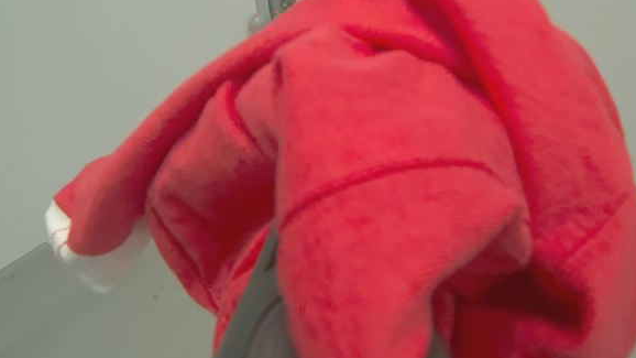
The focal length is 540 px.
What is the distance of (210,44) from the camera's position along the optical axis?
2.739ft

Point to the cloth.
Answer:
[424, 167]

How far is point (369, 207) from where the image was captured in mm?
73

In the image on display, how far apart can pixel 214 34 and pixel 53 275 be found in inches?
17.36

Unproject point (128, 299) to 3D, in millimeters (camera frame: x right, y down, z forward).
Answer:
(-268, 168, 771)

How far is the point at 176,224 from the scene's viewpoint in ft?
0.464

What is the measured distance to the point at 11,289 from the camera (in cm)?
80.8

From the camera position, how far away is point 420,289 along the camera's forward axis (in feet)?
0.230

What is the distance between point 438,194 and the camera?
2.95 inches

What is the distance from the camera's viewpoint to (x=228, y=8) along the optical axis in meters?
0.832

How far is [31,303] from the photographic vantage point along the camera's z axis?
786 millimetres

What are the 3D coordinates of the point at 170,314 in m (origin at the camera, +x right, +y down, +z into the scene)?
(-0.202, 0.184, 0.747)
